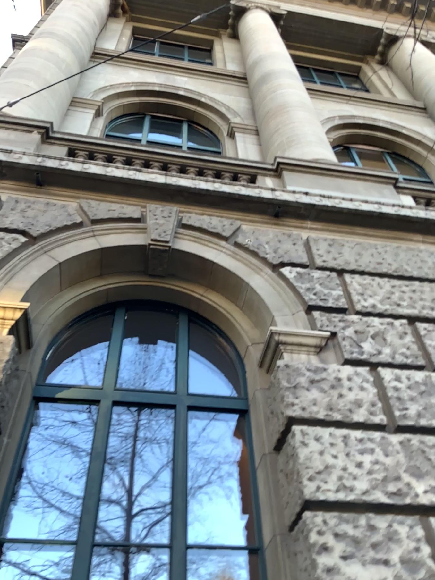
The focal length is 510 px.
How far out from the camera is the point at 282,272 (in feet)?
13.4

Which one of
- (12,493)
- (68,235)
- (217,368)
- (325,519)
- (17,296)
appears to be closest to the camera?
(325,519)

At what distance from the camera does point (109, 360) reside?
12.5ft

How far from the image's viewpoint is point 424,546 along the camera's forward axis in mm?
2554

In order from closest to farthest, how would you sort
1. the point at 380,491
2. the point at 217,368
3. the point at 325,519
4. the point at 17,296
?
the point at 325,519 → the point at 380,491 → the point at 17,296 → the point at 217,368

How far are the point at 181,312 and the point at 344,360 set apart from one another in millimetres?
1587

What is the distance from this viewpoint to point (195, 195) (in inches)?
184

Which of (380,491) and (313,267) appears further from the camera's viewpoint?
(313,267)

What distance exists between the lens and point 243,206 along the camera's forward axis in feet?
15.5

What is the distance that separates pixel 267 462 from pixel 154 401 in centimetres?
93

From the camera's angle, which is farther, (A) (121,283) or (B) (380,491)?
(A) (121,283)

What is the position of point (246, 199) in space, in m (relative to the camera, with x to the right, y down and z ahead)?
(0.27, -0.84, 4.74)

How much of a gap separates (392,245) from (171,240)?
2016 millimetres

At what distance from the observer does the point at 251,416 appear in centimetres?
358

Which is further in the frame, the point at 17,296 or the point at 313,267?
the point at 313,267

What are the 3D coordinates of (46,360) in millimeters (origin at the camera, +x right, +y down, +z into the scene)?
(-1360, 565, 4049)

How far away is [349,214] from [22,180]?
298cm

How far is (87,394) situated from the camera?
3.64m

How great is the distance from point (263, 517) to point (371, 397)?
101cm

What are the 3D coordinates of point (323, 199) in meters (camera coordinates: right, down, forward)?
(0.99, -0.84, 4.73)

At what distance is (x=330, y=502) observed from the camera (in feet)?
8.60

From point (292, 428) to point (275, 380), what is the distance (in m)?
0.44

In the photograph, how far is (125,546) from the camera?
9.67ft
